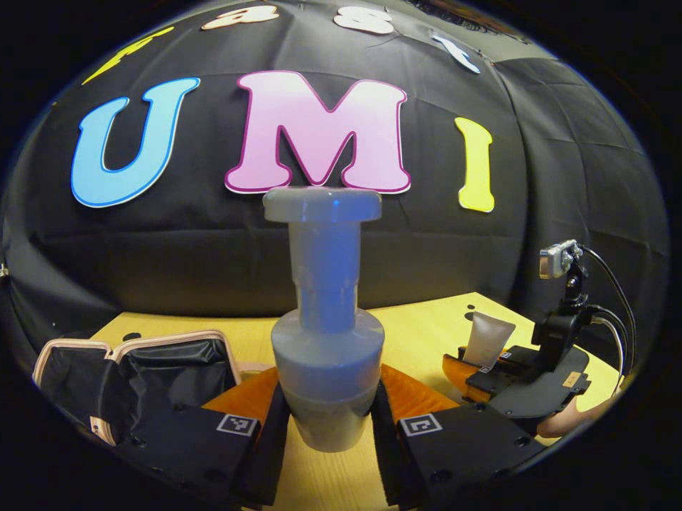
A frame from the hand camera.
Query: If you measured from the camera, would the suitcase at (161,368) or the surface at (342,223) be closer?
Result: The surface at (342,223).
Query: How far away from the viewer does the surface at (175,306) sit?
Result: About 43.1cm.
Query: Quick one: the surface at (388,414) nearer the lens than the surface at (432,327)? Write 1 for yes and 0 for no.
Result: 1
Query: Please determine how far apart the suitcase at (161,368) and the surface at (467,140) are.
Result: About 88.9cm.
